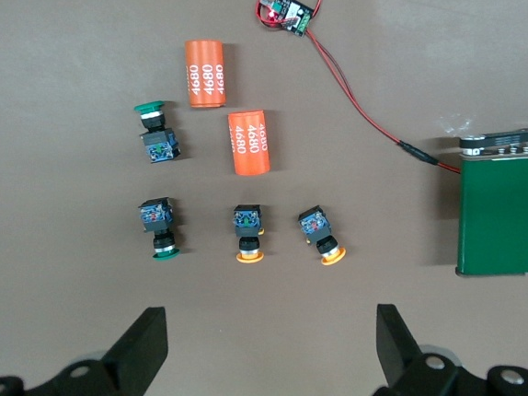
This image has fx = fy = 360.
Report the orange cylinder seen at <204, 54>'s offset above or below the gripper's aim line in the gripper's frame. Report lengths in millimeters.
Up by 188 mm.
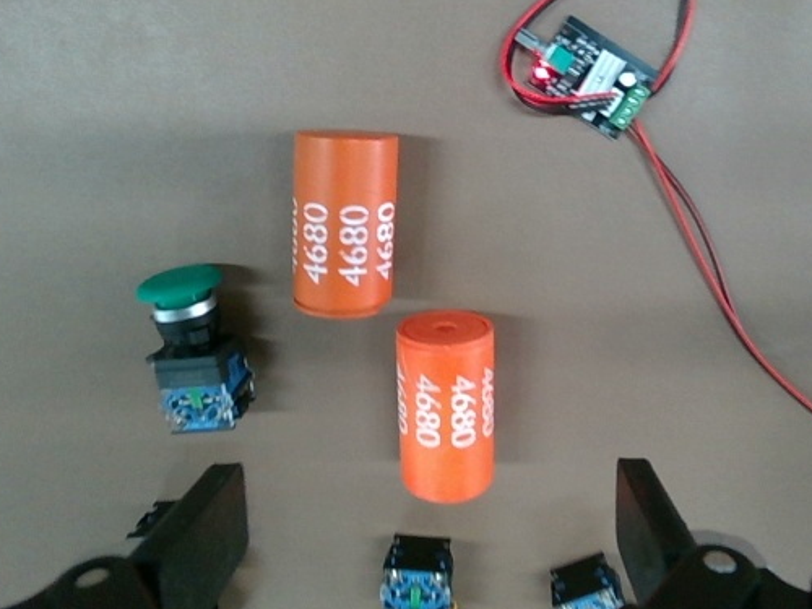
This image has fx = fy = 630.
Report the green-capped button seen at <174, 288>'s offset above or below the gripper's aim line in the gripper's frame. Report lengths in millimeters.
Up by 27 mm.
